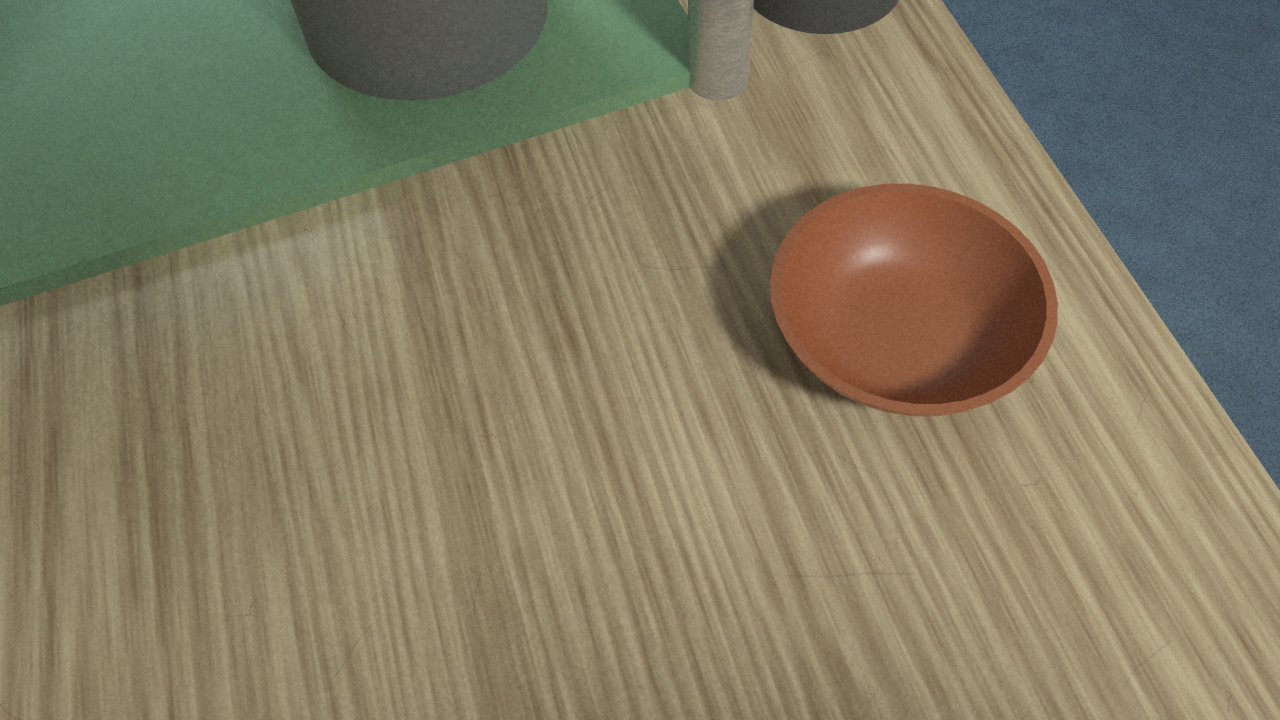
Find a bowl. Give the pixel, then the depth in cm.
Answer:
(913, 299), 32.6 cm

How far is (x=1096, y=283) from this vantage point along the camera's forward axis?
1.090ft

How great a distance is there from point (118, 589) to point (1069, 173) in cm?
147.2

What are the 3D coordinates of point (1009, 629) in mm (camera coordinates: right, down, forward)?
(92, 67, 277)

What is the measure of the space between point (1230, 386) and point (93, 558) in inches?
53.36

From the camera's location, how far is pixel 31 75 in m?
0.383

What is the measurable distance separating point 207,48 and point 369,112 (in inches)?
2.72

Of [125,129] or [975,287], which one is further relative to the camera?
[125,129]

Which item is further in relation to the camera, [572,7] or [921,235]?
[572,7]

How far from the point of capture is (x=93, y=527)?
0.299m

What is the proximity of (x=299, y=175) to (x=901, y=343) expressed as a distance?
19.5cm

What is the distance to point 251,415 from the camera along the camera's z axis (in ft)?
1.038

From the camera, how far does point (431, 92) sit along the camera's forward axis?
36.9cm

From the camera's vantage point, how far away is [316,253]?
34.7 centimetres

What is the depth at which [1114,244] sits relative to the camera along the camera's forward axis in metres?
1.463

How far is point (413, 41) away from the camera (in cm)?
35.0

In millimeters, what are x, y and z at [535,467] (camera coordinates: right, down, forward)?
(-29, 29, 305)

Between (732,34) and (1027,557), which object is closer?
(1027,557)
